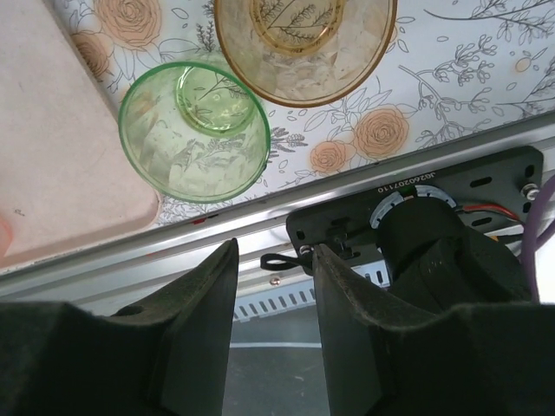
Operator: If the green tumbler at pixel 192,130 were in the middle of the frame, which direction, right or left, would the camera turn to put the orange tumbler at pixel 303,42 there instead?
Robot: Right.
Operator: If a laser dot intended for the green tumbler at pixel 192,130 fell on the orange tumbler at pixel 303,42, would the dot be off to the right or left of where it should be?
Robot: Right.
